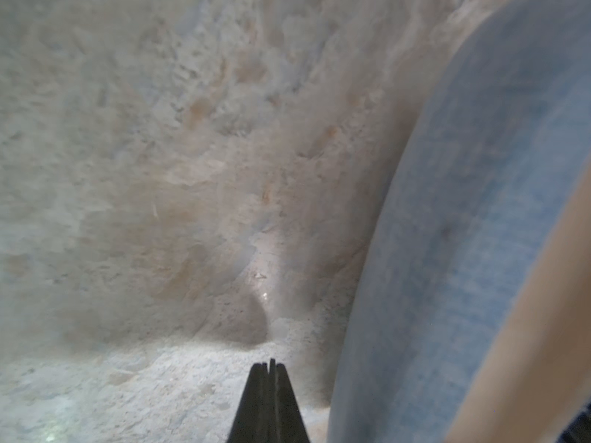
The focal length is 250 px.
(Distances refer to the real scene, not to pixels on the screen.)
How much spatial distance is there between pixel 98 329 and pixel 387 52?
12.2cm

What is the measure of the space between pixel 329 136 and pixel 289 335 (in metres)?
0.07

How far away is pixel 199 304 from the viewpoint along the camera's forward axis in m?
0.08

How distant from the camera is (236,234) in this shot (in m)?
0.08

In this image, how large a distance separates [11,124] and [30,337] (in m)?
0.06

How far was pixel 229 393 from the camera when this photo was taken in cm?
10.3

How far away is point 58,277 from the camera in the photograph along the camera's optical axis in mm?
66

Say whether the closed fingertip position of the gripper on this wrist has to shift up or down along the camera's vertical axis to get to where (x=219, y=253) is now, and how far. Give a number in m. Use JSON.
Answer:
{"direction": "up", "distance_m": 0.044}

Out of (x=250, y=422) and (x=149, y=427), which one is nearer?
(x=250, y=422)

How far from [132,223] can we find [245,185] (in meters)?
0.04

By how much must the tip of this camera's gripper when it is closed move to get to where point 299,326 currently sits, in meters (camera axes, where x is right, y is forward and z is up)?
(0.010, 0.010, 0.013)

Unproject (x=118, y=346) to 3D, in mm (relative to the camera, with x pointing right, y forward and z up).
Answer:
(-62, 79, -40)

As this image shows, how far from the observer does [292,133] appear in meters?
0.08

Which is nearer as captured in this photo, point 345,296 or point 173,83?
point 173,83

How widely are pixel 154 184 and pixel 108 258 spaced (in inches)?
1.03

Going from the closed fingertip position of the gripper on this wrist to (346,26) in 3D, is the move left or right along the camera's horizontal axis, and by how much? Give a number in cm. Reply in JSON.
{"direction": "right", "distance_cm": 2.3}

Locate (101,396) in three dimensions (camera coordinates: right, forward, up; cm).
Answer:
(-7.2, 8.3, -6.1)

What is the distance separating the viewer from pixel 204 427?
0.343ft

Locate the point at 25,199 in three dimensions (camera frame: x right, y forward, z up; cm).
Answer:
(-7.0, 5.8, 0.5)

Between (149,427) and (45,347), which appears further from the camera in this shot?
(149,427)

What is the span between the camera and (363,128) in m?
0.08

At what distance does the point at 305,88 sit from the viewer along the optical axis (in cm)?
7.3

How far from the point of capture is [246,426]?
0.06 meters

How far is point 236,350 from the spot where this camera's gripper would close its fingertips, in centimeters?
1.6

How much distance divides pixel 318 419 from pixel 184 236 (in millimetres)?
118
